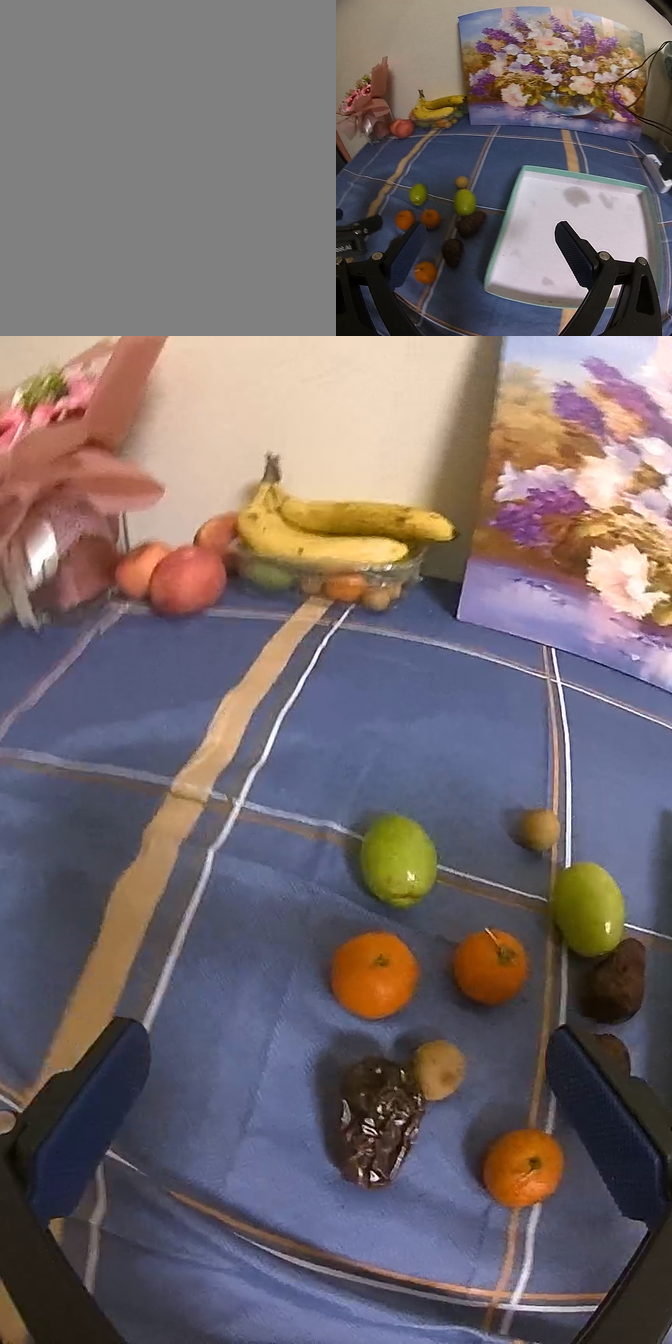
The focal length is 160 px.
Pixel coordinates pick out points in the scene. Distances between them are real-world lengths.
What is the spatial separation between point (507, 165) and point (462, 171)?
10.2 cm

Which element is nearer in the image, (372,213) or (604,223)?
(604,223)

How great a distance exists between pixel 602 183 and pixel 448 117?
1.588 ft

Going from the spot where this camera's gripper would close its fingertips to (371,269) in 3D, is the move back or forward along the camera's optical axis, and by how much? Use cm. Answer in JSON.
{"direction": "back", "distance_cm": 8.6}

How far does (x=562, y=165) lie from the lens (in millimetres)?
334

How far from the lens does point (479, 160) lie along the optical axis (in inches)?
14.53

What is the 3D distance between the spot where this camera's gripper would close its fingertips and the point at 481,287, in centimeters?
13.4

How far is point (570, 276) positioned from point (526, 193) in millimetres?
169

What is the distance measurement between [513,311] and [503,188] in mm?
220

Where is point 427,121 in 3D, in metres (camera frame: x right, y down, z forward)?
(-0.271, -0.170, 0.504)

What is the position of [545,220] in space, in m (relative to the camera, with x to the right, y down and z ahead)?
(0.071, 0.087, 0.248)

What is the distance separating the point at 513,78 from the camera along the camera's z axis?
16.09 inches

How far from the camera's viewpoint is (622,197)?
0.262 m

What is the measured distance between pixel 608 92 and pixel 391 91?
855 millimetres

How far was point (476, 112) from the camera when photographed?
1.603 ft

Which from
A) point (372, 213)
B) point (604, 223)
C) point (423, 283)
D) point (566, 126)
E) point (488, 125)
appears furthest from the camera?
point (488, 125)

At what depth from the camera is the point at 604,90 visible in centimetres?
35.9

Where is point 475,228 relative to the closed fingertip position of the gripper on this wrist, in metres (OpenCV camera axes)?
(-0.032, 0.049, 0.104)

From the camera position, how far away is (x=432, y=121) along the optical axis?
0.503m

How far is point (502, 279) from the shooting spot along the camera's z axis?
0.597 ft

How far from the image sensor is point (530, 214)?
0.855 feet

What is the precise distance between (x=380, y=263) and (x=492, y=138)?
1.347ft

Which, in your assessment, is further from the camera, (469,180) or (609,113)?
(609,113)

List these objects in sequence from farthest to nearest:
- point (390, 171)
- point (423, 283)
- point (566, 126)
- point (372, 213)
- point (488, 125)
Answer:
point (488, 125) → point (566, 126) → point (390, 171) → point (372, 213) → point (423, 283)

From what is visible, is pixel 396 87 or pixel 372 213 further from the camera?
pixel 396 87

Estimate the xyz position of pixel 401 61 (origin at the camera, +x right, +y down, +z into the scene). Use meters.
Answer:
(-0.411, -0.462, 0.449)

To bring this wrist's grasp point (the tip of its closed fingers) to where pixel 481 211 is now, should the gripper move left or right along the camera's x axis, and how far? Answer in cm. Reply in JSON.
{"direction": "left", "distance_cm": 2.6}
